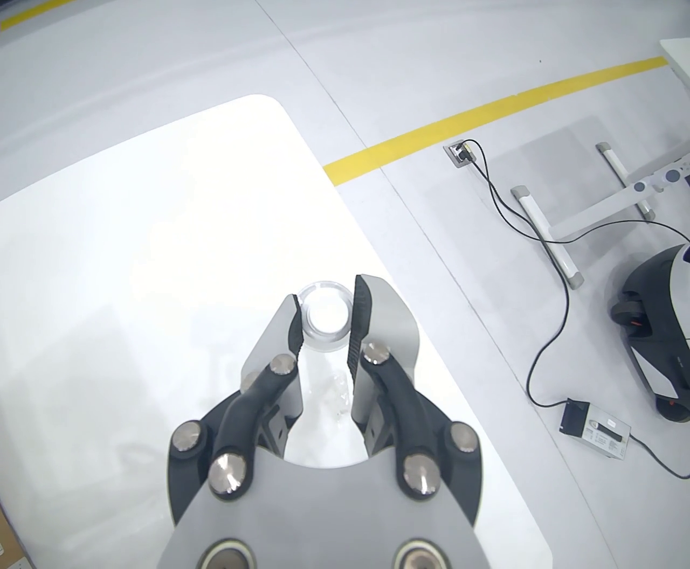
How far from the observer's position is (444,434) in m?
0.068

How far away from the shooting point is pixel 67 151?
83.0cm

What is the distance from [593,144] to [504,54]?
702 millimetres

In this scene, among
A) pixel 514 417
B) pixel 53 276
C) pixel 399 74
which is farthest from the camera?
pixel 399 74

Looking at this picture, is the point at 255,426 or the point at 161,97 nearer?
the point at 255,426

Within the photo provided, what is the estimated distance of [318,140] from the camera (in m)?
0.966

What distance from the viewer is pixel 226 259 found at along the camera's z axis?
0.777 feet

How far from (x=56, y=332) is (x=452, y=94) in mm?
1555

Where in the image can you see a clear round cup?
(324, 318)

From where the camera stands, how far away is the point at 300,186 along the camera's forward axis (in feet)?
0.855

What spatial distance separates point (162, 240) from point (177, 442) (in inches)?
8.60

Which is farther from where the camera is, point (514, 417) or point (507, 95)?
point (507, 95)

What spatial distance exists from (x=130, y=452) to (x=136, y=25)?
171.4 cm

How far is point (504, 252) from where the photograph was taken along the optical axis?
0.967 m

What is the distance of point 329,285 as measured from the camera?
120 millimetres

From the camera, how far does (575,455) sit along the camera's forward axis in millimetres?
843

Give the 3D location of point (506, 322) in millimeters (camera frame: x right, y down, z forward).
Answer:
(606, 120, 901)

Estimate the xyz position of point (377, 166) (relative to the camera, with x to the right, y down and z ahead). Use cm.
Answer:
(15.6, -46.7, 97.3)
